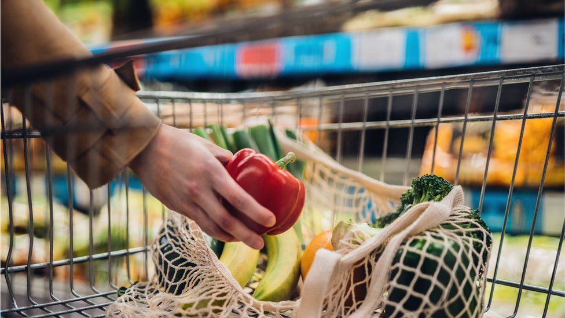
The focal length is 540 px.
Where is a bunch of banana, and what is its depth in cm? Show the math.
Position in the image: (275, 265)
Edge pixels: (220, 260), (299, 268)
Apparent size = √((299 - 220)² + (268 - 260)²) = 79 px
True size ≈ 9.1 cm
Depth = focal length × true size / apparent size = 540 × 9.1 / 79 = 62.2 cm
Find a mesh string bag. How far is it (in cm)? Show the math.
Position in the image: (334, 278)
Edge pixels: (109, 307), (488, 244)
Apparent size = √((488 - 109)² + (307 - 244)²) = 384 px
True size ≈ 35.1 cm
Depth = focal length × true size / apparent size = 540 × 35.1 / 384 = 49.4 cm
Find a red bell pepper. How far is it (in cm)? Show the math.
Position in the image: (267, 189)
Edge pixels: (241, 149), (292, 225)
Apparent size = √((292 - 241)² + (225 - 149)²) = 92 px
True size ≈ 8.8 cm
Depth = focal length × true size / apparent size = 540 × 8.8 / 92 = 51.7 cm
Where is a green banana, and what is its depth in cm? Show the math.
Position in the image: (235, 266)
Edge pixels: (197, 309), (250, 248)
Apparent size = √((250 - 197)² + (309 - 248)²) = 81 px
True size ≈ 9.3 cm
Depth = focal length × true size / apparent size = 540 × 9.3 / 81 = 62.0 cm
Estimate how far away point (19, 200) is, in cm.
55.3
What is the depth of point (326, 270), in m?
0.437
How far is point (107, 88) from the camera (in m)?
0.411
